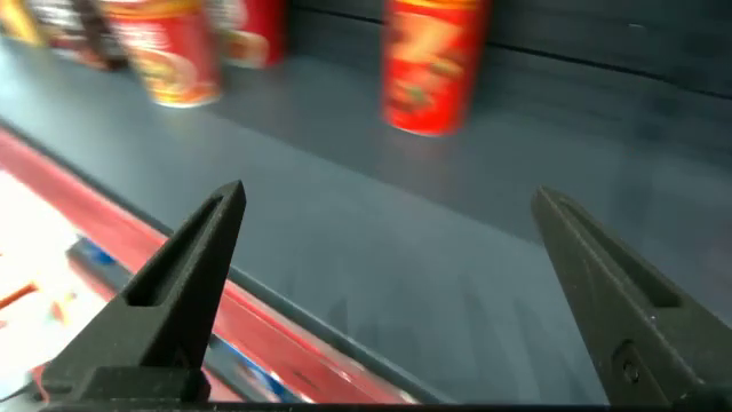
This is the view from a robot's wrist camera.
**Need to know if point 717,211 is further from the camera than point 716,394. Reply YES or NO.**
YES

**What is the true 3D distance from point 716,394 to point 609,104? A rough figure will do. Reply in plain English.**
My estimate is 11 inches.

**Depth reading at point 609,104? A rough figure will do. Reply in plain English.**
Close to 11 inches.

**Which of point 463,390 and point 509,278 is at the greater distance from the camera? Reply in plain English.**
Point 509,278, it's more distant.

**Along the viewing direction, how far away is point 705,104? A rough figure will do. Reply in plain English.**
About 10 inches.

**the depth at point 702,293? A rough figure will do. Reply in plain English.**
Its depth is about 8 inches.

